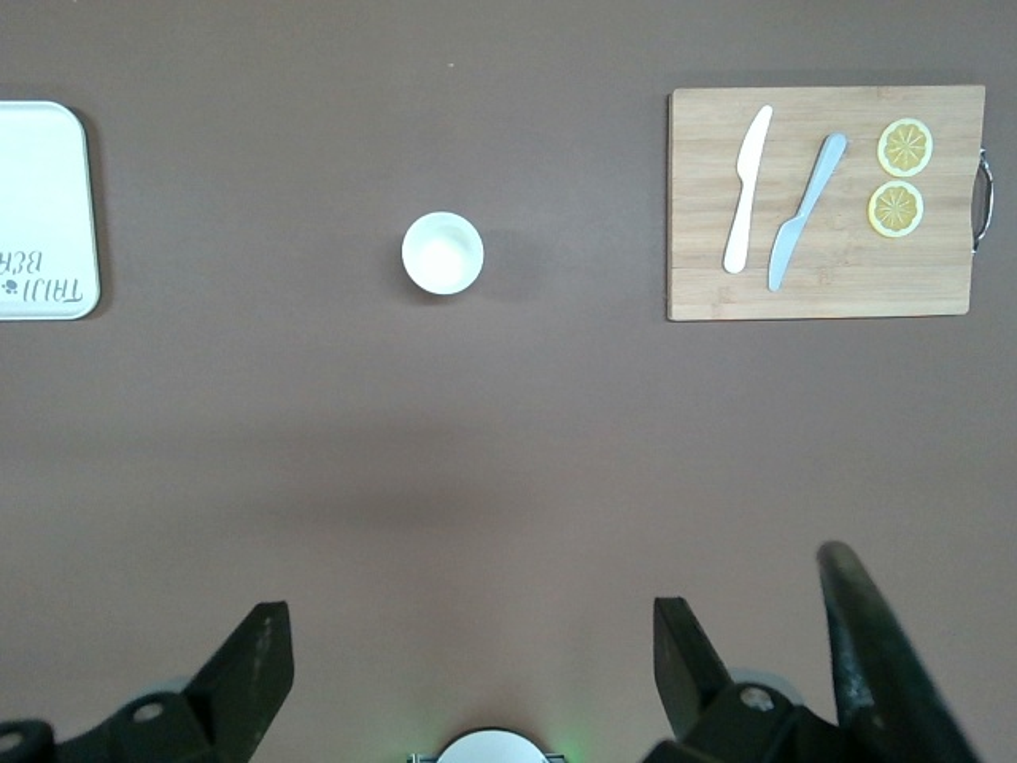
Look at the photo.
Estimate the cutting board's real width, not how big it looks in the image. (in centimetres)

Just about 33.6 cm.

